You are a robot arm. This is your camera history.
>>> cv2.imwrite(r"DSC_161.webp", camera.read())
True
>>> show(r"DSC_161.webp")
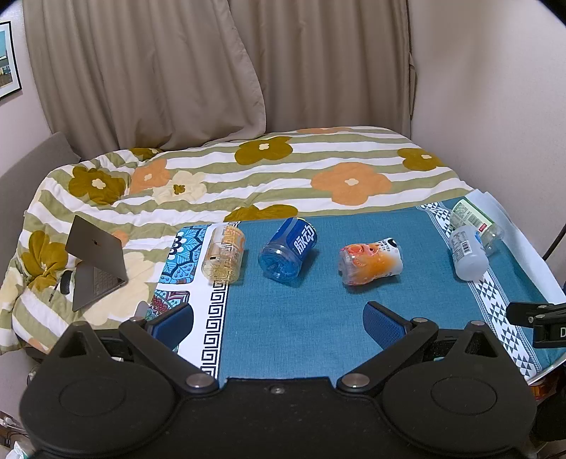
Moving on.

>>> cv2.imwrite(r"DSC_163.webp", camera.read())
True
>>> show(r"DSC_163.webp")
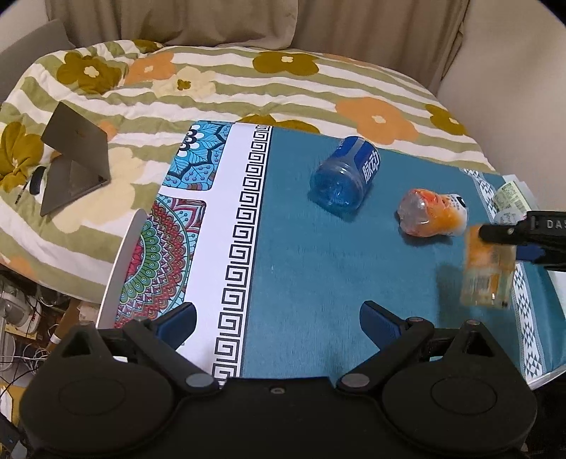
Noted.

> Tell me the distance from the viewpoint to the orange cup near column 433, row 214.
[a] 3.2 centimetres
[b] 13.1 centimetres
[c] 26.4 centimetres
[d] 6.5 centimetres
[c] 26.4 centimetres
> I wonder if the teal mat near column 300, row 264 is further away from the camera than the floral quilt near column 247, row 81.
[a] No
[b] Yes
[a] No
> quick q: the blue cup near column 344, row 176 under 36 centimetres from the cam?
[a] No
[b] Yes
[b] Yes
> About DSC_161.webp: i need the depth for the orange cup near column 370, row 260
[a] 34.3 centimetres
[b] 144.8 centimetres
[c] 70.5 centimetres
[a] 34.3 centimetres
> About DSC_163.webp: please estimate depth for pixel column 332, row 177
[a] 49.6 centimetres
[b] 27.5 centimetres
[b] 27.5 centimetres
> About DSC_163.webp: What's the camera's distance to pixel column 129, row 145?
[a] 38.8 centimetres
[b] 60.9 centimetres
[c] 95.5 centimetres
[b] 60.9 centimetres
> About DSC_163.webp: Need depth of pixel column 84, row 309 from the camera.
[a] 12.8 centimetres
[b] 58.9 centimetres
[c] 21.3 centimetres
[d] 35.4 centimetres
[b] 58.9 centimetres
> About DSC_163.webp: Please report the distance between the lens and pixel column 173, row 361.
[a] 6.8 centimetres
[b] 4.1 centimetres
[a] 6.8 centimetres
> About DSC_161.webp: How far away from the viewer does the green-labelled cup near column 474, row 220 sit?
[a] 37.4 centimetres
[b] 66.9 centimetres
[a] 37.4 centimetres
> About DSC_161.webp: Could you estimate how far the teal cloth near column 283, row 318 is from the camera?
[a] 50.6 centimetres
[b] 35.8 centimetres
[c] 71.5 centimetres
[b] 35.8 centimetres
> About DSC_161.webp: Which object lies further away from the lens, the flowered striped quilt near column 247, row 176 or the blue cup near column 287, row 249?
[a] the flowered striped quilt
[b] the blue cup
[a] the flowered striped quilt
